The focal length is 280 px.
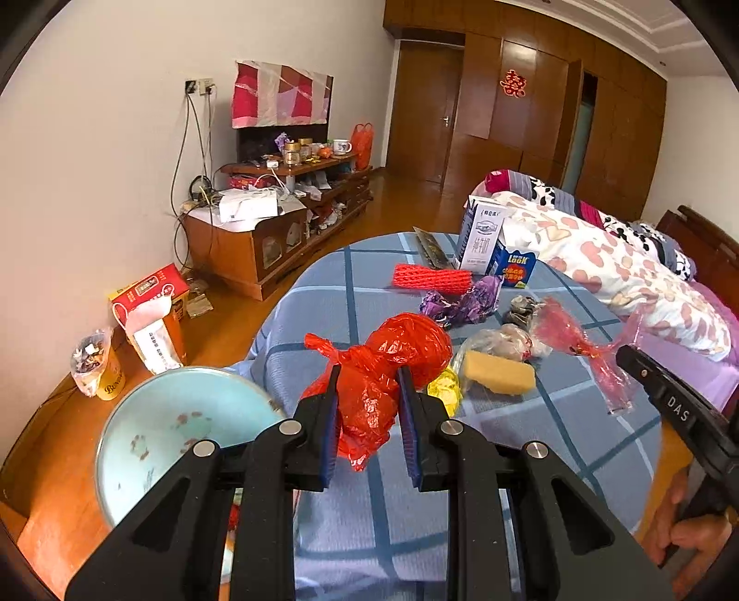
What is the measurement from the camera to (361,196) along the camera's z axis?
2.168m

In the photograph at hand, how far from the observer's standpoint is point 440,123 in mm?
3152

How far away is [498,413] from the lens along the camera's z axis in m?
0.254

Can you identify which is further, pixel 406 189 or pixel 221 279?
pixel 406 189

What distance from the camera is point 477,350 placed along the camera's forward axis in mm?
300

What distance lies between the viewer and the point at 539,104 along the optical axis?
217.0 cm

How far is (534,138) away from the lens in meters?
2.424

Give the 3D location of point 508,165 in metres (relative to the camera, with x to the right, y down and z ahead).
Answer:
(1.594, -1.604, 2.734)

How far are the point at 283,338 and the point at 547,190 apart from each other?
1.772 meters

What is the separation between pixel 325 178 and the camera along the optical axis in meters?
1.674

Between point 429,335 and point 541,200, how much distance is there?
1.738 meters

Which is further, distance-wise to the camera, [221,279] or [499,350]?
[221,279]

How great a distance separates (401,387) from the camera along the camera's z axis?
10.5 centimetres

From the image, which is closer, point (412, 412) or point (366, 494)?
point (412, 412)

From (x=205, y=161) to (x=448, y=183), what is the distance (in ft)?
9.338

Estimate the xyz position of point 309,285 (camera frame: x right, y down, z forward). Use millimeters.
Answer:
(-82, -25, 382)

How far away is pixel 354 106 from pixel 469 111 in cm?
130.2

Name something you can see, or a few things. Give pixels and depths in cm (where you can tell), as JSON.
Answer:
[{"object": "blue checked tablecloth", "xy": [578, 444], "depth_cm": 21.6}, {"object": "yellow sponge", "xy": [499, 377], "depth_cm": 25.7}, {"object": "wooden TV cabinet", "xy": [273, 231], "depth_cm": 120.2}, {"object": "crumpled red plastic bag", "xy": [393, 365], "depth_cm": 12.1}, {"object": "pale blue bin", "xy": [153, 435], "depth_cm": 23.7}, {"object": "red foam net", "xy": [432, 279]}]
